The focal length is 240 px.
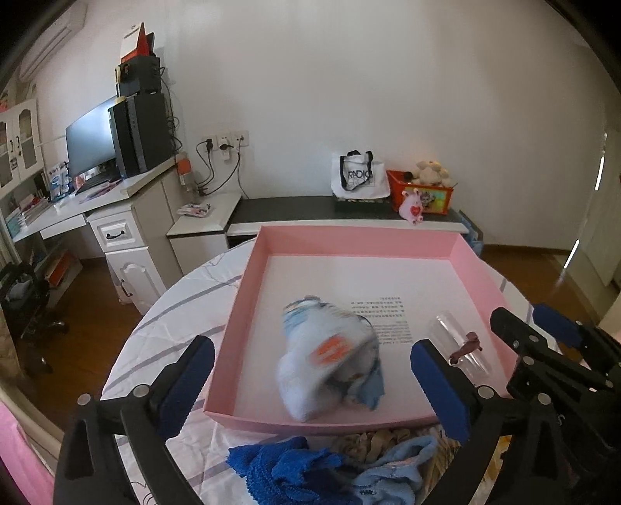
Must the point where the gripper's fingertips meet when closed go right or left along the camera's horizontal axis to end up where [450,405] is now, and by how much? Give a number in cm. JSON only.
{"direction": "right", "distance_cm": 4.9}

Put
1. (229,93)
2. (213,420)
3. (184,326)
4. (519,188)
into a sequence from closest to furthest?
(213,420) → (184,326) → (229,93) → (519,188)

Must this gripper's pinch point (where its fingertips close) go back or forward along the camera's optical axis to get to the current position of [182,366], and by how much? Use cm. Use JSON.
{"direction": "back", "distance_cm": 4.9}

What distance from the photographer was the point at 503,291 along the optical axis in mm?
314

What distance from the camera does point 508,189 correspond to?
1.32 metres

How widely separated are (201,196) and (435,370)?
62.36 inches

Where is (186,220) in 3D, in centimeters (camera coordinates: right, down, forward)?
(-70.8, -29.6, 118.1)

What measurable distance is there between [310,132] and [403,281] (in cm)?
116.1

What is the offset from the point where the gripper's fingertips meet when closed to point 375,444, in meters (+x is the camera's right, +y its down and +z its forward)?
(0.045, 0.095, 0.023)

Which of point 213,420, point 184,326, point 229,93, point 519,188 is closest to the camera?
point 213,420

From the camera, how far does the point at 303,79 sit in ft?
3.21

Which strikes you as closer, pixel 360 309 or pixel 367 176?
pixel 360 309

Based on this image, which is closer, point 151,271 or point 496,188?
point 151,271

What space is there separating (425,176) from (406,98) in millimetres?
467

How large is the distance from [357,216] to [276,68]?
919 mm

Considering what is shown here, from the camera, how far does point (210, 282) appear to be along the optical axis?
33.9cm

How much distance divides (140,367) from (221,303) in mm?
140

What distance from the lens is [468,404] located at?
6.4cm

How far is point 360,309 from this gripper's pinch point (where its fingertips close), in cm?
16.6

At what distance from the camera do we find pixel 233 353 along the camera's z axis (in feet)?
0.73

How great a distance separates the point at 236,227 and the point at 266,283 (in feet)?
3.04

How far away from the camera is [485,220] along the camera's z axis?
4.921 ft

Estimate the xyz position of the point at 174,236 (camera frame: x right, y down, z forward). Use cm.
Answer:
(-73.3, -19.5, 110.2)

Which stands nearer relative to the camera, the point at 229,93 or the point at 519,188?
the point at 229,93

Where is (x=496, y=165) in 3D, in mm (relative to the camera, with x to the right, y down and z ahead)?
(1212, -739, 1224)

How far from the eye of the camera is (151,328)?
0.27m

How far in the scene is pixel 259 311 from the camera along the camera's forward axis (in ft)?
0.94
